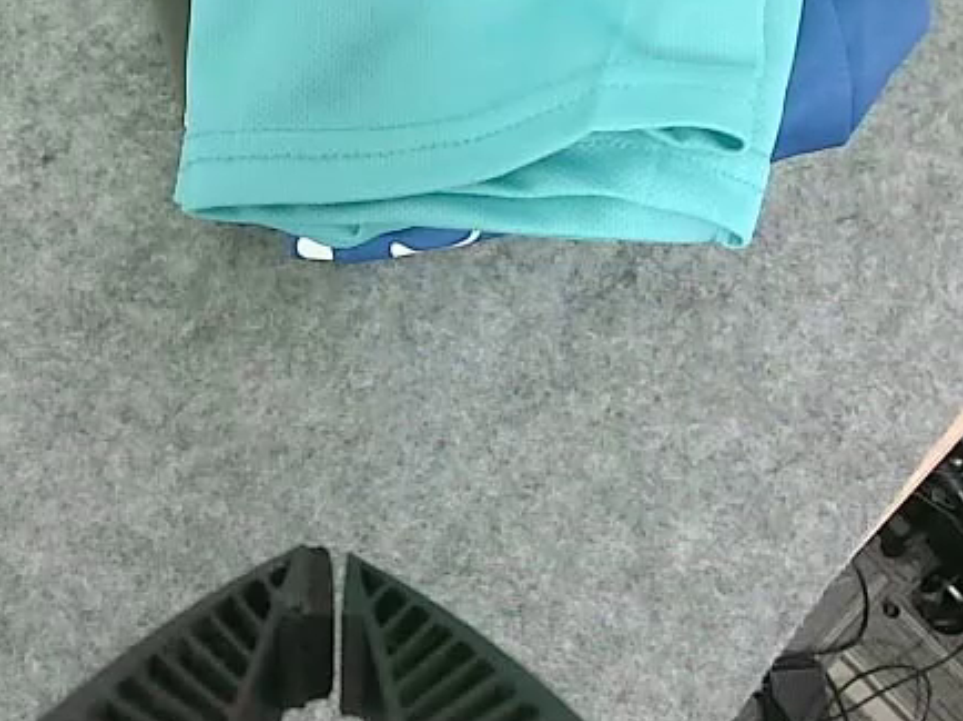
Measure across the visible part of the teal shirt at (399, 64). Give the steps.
Physical span ≈ 13.3 cm
Edges: (189, 64), (788, 64)
Span in the image = 788 − 189 = 599 px
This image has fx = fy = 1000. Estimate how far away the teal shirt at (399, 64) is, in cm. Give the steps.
Depth = focal length × physical span ÷ span in the image = 1000 × 13.3 ÷ 599 = 22.2 cm
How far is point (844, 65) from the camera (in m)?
0.220
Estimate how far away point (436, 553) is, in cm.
27.3
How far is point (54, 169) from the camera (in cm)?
26.9
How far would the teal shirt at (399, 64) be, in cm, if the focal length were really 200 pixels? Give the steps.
Depth = focal length × physical span ÷ span in the image = 200 × 13.3 ÷ 599 = 4.4 cm
